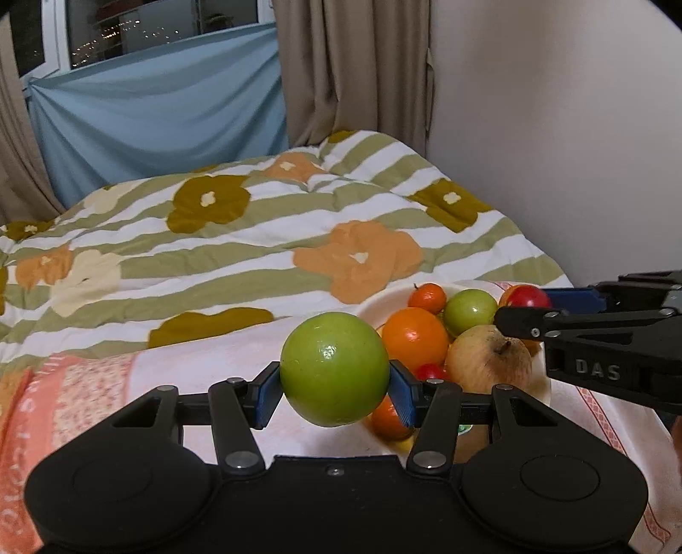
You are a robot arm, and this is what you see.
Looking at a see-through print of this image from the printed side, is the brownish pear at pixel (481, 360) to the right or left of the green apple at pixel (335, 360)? Right
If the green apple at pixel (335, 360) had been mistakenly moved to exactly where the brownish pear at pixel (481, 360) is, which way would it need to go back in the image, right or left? Left
